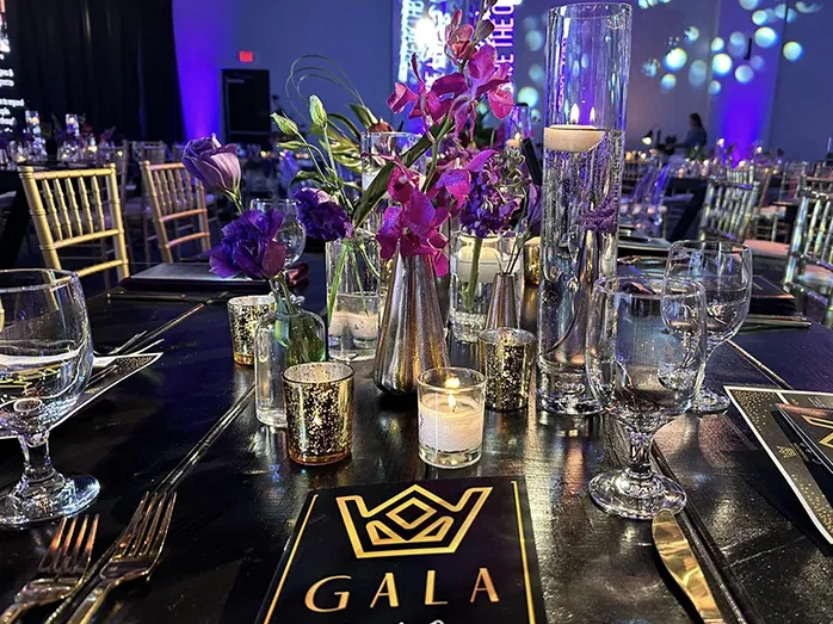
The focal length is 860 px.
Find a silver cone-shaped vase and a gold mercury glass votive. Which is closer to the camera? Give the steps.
Silver cone-shaped vase: pixel (409, 327), depth ≈ 67.8 cm
Gold mercury glass votive: pixel (319, 412), depth ≈ 57.5 cm
Depths: 57.5 < 67.8
Closer: gold mercury glass votive
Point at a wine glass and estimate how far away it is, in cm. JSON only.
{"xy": [642, 378], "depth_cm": 55.1}
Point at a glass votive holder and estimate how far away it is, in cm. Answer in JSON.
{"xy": [450, 416], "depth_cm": 58.0}
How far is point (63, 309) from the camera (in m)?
0.555
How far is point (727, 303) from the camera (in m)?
0.715
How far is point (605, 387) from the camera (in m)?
0.552
